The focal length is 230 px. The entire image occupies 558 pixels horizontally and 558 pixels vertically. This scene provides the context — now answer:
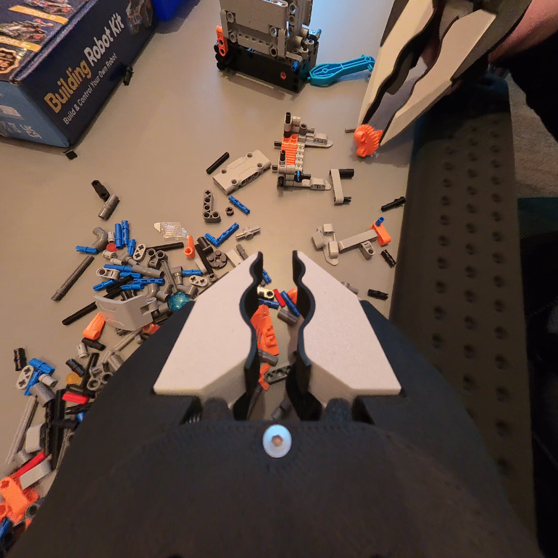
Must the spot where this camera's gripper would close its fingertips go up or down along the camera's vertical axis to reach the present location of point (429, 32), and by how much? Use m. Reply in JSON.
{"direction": "up", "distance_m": 0.199}

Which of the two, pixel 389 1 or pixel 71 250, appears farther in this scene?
pixel 389 1

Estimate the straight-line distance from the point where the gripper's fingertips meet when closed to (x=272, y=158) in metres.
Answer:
0.146

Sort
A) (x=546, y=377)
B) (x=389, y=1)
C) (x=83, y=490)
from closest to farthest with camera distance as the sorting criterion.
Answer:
(x=83, y=490) → (x=546, y=377) → (x=389, y=1)

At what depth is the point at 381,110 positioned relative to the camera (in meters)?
0.277

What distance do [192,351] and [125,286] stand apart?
0.496ft

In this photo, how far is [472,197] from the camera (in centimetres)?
21.7

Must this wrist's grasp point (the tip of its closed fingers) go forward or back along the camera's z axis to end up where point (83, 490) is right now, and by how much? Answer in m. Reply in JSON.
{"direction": "back", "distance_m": 0.106}

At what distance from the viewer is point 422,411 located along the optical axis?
0.191 ft

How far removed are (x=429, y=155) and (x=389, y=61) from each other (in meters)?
0.091

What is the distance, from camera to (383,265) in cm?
21.2

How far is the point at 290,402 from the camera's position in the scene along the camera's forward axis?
16.8 centimetres

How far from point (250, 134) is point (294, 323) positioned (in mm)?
209

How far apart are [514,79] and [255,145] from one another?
295mm

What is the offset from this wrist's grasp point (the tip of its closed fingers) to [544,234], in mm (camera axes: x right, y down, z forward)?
(282, -32, 97)

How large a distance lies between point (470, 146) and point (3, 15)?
448 millimetres

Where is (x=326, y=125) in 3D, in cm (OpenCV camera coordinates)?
(5.4, -17.4, 26.6)

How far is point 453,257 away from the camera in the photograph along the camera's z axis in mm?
195

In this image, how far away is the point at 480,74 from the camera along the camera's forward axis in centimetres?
21.0

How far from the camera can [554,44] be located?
0.218 m

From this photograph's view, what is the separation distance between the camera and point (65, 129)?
0.733 feet

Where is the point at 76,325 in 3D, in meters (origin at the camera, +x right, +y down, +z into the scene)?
(-0.158, 0.036, 0.182)

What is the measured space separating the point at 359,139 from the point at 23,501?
14.61 inches

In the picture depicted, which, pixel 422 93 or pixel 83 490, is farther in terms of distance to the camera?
pixel 422 93

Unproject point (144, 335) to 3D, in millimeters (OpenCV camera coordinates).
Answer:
(-102, 43, 177)

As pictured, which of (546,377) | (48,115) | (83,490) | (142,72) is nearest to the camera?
(83,490)

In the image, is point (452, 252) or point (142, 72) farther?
point (142, 72)
